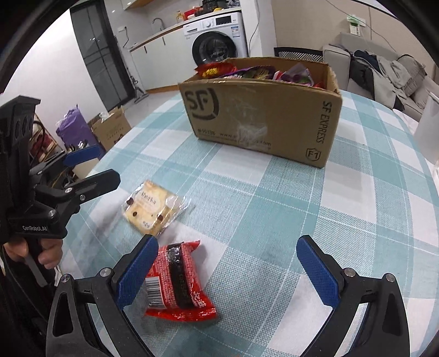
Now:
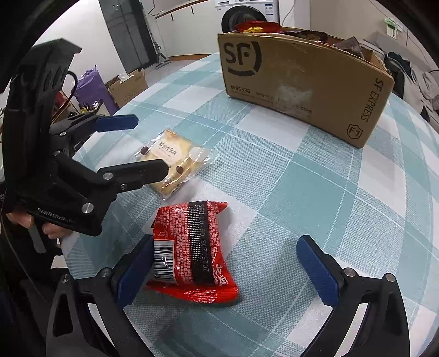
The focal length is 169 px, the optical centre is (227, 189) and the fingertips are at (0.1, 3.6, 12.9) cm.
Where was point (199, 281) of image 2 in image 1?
[183, 306]
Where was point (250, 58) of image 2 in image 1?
[209, 103]
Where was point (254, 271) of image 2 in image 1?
[229, 294]
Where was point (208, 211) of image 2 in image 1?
[182, 251]
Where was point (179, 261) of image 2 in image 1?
[165, 291]
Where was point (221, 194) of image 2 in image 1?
[195, 234]
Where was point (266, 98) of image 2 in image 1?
[230, 138]
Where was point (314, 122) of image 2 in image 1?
[275, 152]
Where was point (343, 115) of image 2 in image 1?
[300, 142]
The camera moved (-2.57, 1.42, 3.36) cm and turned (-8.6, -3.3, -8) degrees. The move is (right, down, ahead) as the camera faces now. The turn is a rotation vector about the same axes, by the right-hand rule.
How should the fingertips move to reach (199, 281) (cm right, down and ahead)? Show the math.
Same point in image 1: (183, 306)
Lens distortion: too large to triangulate
Estimated depth: about 11.0 cm
Right of the camera: about -2.0 cm
Down from the camera: about 6.8 cm
Offset = (right, down, depth) - fingertips = (-2.0, 6.8, 11.0) - (0.1, 3.6, 12.9) = (-2.1, 3.2, -1.9) cm
Between the fingers? no
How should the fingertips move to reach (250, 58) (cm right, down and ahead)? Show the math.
Same point in image 1: (209, 103)
Lens distortion: too large to triangulate
Estimated depth: about 17.9 cm
Right of the camera: about 3.2 cm
Down from the camera: about -18.1 cm
Offset = (right, down, depth) - fingertips = (3.2, -18.1, 17.9) - (0.1, 3.6, 12.9) = (3.1, -21.7, 5.0) cm
Between the fingers? no
